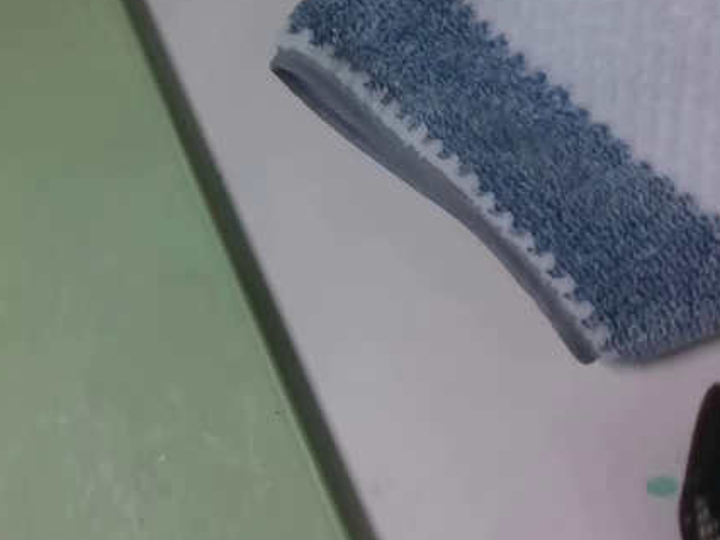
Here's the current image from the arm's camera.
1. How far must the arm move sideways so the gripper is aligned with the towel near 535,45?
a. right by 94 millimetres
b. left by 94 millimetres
a
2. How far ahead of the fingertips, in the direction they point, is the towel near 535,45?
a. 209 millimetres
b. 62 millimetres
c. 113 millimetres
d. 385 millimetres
a
